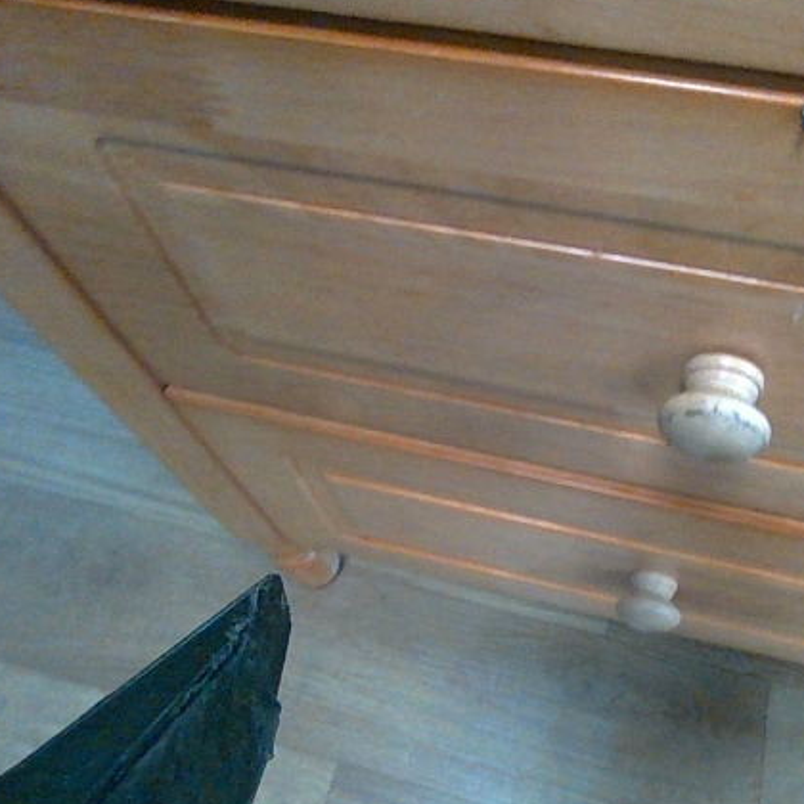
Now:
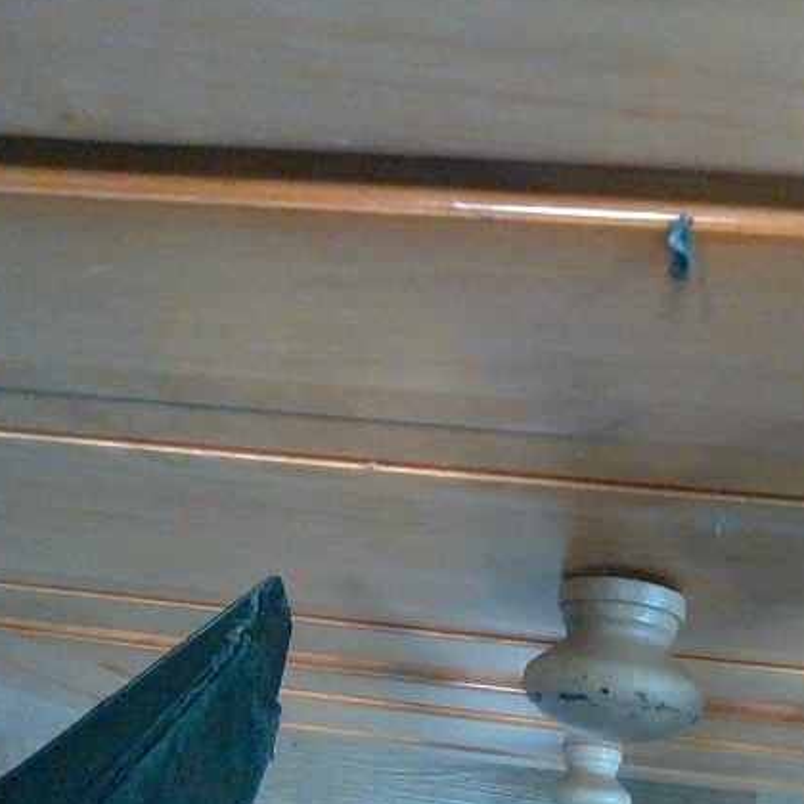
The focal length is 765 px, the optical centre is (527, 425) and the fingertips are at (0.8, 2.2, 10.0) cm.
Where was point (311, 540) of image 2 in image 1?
[531, 317]
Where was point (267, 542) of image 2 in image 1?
[501, 317]
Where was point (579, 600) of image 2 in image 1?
[699, 368]
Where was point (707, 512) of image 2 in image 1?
[790, 302]
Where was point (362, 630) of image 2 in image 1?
[523, 414]
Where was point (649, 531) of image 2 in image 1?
[751, 317]
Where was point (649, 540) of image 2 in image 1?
[749, 326]
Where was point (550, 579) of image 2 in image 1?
[676, 360]
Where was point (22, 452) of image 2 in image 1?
[383, 230]
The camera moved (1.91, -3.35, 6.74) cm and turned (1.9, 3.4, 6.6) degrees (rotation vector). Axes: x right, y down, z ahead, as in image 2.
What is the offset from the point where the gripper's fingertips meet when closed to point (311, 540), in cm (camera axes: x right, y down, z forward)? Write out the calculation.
Match in image 1: (531, 317)
Lens distortion: small
Corrected for the turn = (531, 317) rotated by (-1.9, -3.4, -6.6) degrees = (475, 345)
Shift in y = 345 − 540 = -195 px
Pixels from centre = 345 − 425 = -80 px
Depth = (focal length × move down − pixels from centre × move ahead) ÷ shift = (765 × (-3.35) − (-80) × 6.74) ÷ (-195) = (-2562.75 − (-539.2)) ÷ (-195) = -2023.55 ÷ (-195) = 10.4 cm
Right of the camera = (x − centre x) × depth ÷ focal length = (311 − 527) × 10.4 ÷ 765 = -2.9 cm
Down from the camera = (y − centre y) × depth ÷ focal length = (540 − 425) × 10.4 ÷ 765 = 1.6 cm
Offset = (right, down, depth) − fingertips = (-2.9, 1.6, 10.4) − (0.8, 2.2, 10.0) = (-3.7, -0.6, 0.4) cm
Between the fingers? maybe
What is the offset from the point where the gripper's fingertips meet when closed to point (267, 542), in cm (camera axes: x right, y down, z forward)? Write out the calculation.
Match in image 1: (501, 317)
Lens distortion: small
Corrected for the turn = (501, 317) rotated by (-1.9, -3.4, -6.6) degrees = (445, 349)
Shift in y = 349 − 542 = -193 px
Pixels from centre = 349 − 425 = -76 px
Depth = (focal length × move down − pixels from centre × move ahead) ÷ shift = (765 × (-3.35) − (-76) × 6.74) ÷ (-193) = (-2562.75 − (-512.24)) ÷ (-193) = -2050.51 ÷ (-193) = 10.6 cm
Right of the camera = (x − centre x) × depth ÷ focal length = (267 − 527) × 10.6 ÷ 765 = -3.6 cm
Down from the camera = (y − centre y) × depth ÷ focal length = (542 − 425) × 10.6 ÷ 765 = 1.6 cm
Offset = (right, down, depth) − fingertips = (-3.6, 1.6, 10.6) − (0.8, 2.2, 10.0) = (-4.4, -0.6, 0.6) cm
Between the fingers? maybe
